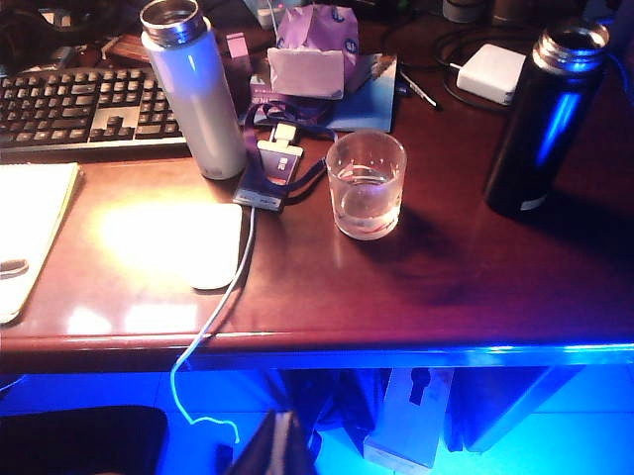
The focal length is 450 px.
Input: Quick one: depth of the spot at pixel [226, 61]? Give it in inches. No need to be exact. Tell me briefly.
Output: 26 in from the camera.
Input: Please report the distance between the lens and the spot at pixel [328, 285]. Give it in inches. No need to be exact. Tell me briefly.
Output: Close to 18 in.
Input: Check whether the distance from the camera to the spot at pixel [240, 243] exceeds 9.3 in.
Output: Yes.
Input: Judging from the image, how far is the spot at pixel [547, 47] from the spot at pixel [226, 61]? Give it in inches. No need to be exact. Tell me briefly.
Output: Approximately 18 in.
